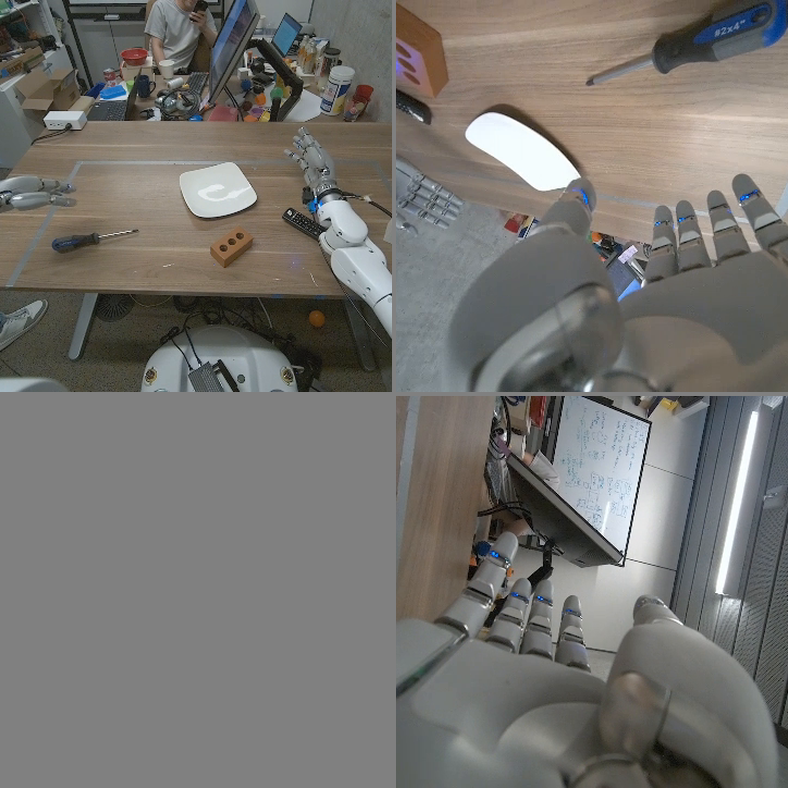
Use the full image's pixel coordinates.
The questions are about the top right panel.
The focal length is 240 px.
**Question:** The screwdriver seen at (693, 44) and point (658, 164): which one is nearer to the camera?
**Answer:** The screwdriver seen at (693, 44).

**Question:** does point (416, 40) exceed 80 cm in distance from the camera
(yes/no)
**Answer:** No.

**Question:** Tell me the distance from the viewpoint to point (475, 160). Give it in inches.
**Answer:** 28.8 in.

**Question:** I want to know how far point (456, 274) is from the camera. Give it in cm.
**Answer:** 131.9 cm.

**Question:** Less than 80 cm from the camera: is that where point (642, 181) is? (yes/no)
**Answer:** Yes.

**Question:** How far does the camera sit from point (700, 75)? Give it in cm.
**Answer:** 24.6 cm.

